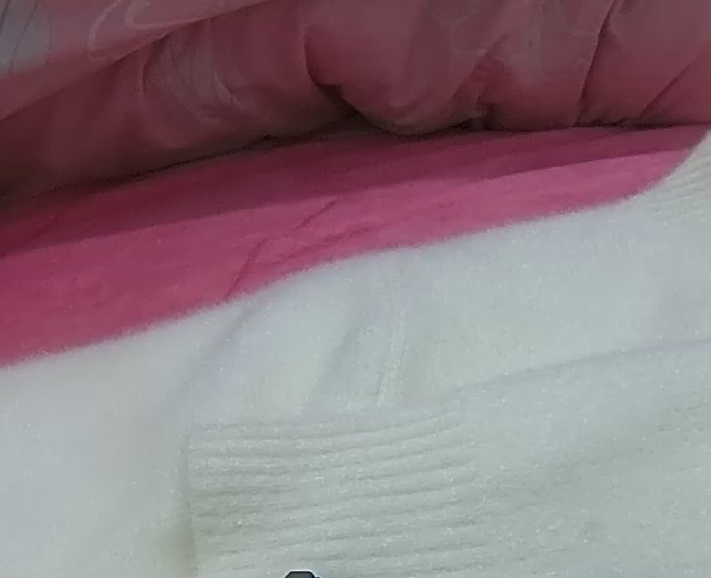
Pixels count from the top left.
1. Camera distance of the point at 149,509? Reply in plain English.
Its depth is about 18 centimeters.
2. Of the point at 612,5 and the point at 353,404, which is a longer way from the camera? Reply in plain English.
The point at 612,5 is further.
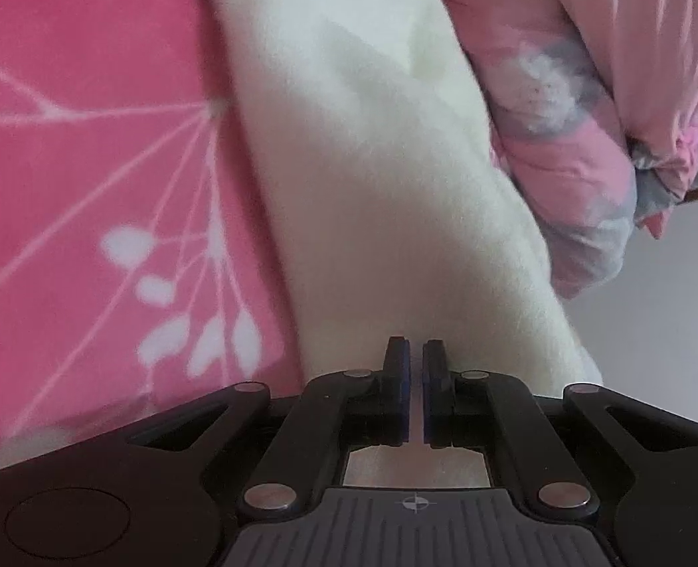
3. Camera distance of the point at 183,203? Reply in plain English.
Its depth is about 15 centimeters.
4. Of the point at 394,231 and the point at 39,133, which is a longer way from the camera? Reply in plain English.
The point at 394,231 is further.
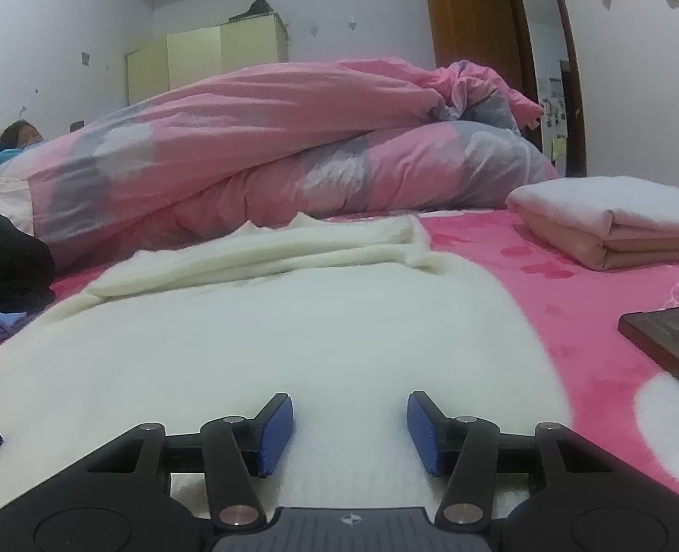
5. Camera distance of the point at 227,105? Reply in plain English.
Its depth is about 64 centimeters.
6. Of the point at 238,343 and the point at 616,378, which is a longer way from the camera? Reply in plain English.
The point at 238,343 is further.
